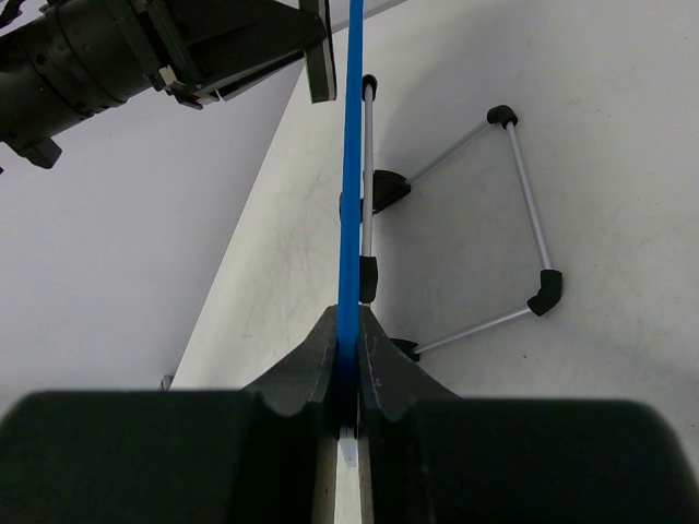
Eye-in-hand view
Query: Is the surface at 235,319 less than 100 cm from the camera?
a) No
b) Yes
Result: b)
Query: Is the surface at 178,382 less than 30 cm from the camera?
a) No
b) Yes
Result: a)
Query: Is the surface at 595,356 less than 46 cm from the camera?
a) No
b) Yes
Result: b)
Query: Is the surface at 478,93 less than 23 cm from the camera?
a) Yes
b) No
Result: b)
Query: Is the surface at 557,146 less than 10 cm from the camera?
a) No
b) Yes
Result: a)
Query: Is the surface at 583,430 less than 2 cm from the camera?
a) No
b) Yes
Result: a)
